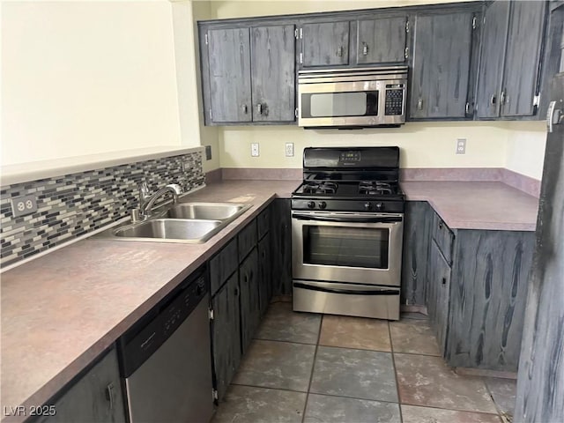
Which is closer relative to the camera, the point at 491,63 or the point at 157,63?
the point at 491,63

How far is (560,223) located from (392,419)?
1.27 meters

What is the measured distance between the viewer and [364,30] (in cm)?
279

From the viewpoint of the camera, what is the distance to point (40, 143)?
3500 millimetres

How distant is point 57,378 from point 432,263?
90.4 inches

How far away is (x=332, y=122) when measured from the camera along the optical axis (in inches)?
115

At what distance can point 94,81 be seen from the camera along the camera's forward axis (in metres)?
3.29

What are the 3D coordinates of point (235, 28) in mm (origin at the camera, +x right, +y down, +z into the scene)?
(-349, -1380, 2969)

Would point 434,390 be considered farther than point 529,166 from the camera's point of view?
No

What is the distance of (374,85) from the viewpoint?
2.81 meters

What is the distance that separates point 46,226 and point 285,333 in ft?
5.47

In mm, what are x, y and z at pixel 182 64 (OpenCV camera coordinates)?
(-766, -1133, 3039)

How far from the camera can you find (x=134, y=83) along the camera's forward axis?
323cm

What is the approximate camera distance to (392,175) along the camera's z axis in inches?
125

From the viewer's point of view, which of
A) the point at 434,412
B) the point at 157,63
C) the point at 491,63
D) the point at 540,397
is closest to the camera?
the point at 540,397

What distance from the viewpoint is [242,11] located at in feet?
10.5

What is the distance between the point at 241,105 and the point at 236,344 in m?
1.82

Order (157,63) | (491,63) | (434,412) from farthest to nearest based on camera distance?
(157,63)
(491,63)
(434,412)

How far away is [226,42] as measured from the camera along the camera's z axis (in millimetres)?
3004

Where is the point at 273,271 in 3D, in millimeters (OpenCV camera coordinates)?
(-64, 462, 3014)

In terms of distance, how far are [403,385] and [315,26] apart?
2436 mm

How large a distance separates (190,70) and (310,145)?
1133 mm

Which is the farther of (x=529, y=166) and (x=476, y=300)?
(x=529, y=166)
